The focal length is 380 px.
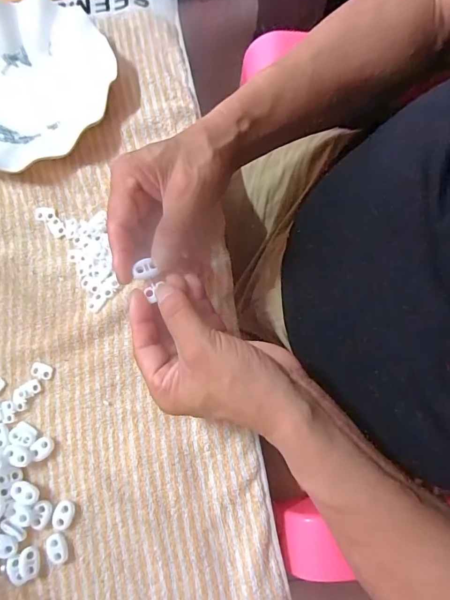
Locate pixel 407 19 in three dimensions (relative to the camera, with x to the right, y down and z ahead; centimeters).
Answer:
(13.9, -21.5, 34.0)

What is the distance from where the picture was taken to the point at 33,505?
26.7 centimetres

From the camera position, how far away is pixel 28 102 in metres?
0.380

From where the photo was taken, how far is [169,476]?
285 mm

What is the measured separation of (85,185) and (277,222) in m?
0.197

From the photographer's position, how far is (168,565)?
266 mm

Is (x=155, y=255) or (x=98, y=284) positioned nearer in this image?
(x=155, y=255)

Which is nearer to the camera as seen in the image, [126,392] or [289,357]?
[289,357]

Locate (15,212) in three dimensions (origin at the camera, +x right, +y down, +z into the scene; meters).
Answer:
(-0.198, -0.080, 0.345)

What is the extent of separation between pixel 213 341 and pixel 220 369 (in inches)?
0.77

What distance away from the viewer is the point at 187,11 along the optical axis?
1109 mm

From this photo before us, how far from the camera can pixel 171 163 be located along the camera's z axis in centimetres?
27.5

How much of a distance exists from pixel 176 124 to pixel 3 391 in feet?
0.954

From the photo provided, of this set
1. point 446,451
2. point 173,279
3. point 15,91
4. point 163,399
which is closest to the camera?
point 163,399

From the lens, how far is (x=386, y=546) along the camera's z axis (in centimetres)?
23.0

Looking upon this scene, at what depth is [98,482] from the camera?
0.281 metres

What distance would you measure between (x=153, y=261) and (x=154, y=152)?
7.6cm

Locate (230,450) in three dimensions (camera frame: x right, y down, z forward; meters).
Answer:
(0.004, 0.123, 0.293)

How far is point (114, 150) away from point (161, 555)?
14.21 inches

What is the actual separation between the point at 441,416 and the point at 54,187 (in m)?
0.397

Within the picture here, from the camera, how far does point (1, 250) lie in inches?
13.23

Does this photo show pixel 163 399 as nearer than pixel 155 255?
Yes

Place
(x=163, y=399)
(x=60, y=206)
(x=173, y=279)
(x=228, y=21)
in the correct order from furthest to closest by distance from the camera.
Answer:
1. (x=228, y=21)
2. (x=60, y=206)
3. (x=173, y=279)
4. (x=163, y=399)
